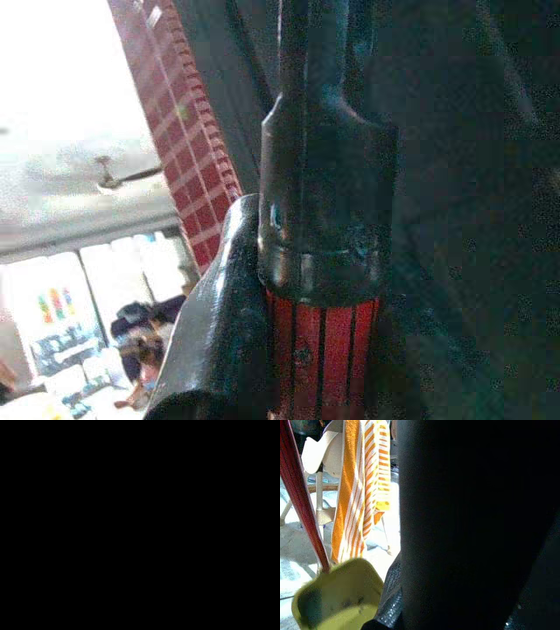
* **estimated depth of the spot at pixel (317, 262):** 6 centimeters
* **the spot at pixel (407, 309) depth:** 6 centimeters
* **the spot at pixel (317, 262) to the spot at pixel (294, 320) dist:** 1 centimeter
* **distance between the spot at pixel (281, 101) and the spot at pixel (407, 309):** 4 centimeters
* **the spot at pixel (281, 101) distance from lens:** 6 centimeters
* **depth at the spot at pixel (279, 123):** 6 centimeters
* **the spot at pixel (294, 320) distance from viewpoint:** 6 centimeters
